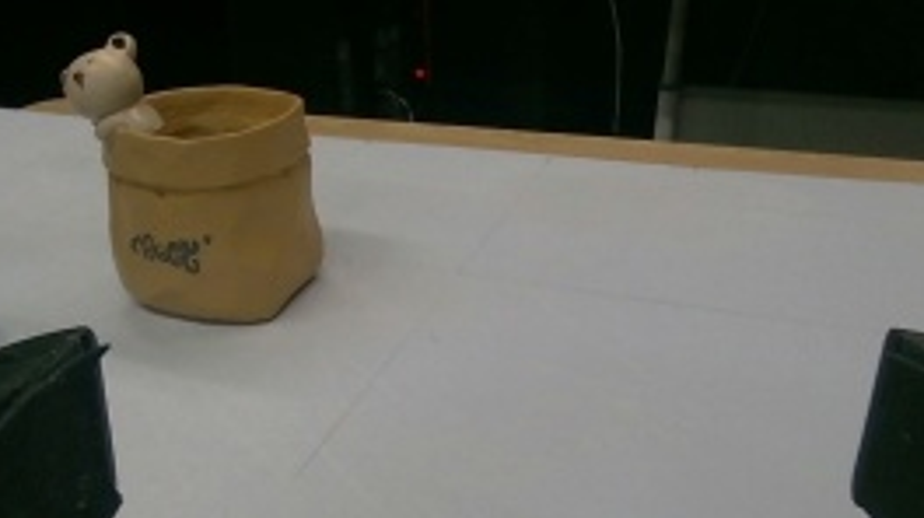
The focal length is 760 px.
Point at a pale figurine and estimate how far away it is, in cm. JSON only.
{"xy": [96, 78], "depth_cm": 26.5}
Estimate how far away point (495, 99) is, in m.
1.82
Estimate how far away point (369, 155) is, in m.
0.47
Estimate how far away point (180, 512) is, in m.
0.22
